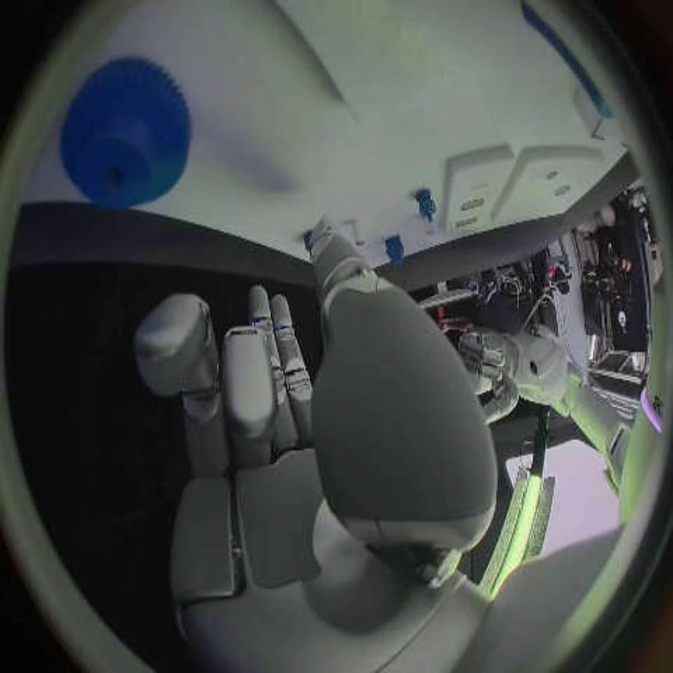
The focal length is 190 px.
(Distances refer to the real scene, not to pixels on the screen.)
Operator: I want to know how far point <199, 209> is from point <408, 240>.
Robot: 224 mm.
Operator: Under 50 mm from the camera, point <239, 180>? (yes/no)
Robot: No.
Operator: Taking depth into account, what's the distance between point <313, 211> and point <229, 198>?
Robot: 64 mm.
